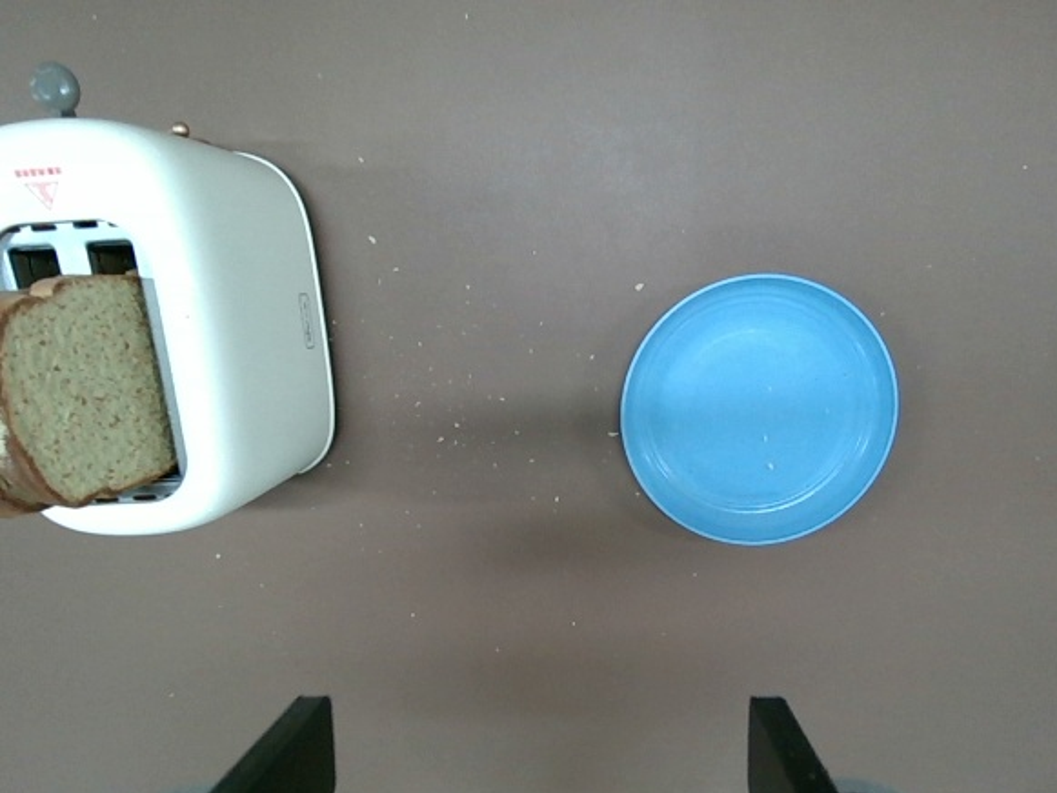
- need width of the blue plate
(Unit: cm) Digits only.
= 20
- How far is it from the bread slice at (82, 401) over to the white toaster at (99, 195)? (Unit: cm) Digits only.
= 10
